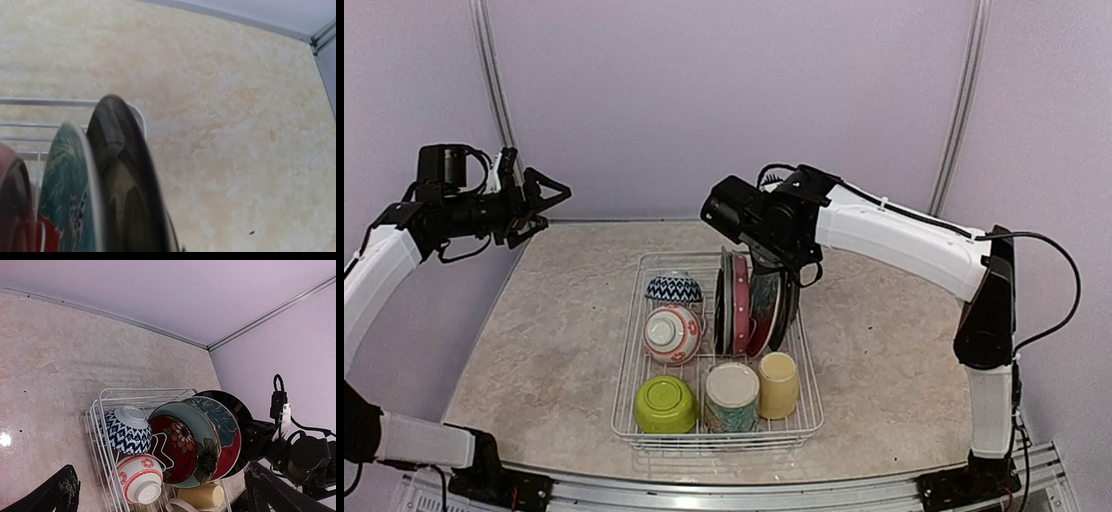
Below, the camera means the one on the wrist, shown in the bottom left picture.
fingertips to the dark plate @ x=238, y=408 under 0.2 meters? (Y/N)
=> N
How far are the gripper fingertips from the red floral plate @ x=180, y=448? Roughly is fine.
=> Approximately 32 centimeters
